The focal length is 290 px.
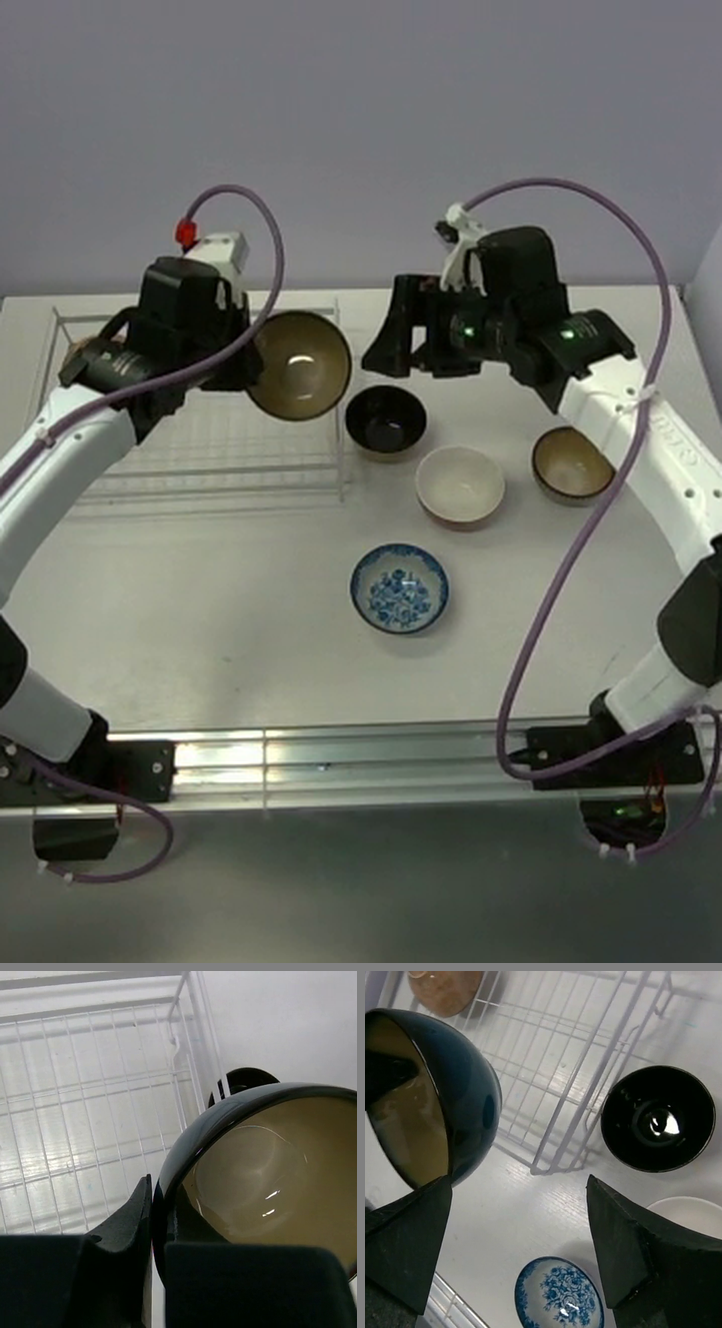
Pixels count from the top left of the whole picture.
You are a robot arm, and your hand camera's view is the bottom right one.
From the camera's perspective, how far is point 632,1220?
90 millimetres

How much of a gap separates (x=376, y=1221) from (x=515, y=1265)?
1.307 ft

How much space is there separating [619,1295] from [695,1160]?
29.7 centimetres

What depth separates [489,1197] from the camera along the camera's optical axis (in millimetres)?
479

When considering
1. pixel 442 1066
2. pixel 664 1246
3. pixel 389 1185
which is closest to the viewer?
pixel 664 1246

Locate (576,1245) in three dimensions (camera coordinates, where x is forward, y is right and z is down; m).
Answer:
(0.408, 0.045, 0.133)

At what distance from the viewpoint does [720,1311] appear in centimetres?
5.2

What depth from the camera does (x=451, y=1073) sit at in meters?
0.152

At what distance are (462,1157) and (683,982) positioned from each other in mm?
357

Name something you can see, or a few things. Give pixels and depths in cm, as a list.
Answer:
- rack (581,1053): 41.1 cm
- held bowl (451,1097): 14.9 cm
- table (518,1187): 45.4 cm

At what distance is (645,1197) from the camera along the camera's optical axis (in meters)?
0.370

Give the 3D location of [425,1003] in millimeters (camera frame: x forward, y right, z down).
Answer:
(442, -184, -228)

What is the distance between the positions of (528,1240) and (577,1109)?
0.208 m

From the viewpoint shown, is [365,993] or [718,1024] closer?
[718,1024]

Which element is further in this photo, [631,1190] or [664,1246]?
[631,1190]

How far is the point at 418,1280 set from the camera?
0.104 metres

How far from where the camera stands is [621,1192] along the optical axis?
15.10 inches

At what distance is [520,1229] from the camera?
1.475 ft
